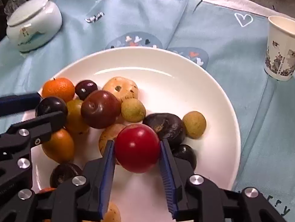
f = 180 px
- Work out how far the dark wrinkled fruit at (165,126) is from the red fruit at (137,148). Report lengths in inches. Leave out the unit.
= 2.9
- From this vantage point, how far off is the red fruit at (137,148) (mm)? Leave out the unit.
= 108
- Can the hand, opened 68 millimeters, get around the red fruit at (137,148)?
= Yes
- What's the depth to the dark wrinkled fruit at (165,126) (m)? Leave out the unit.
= 0.177
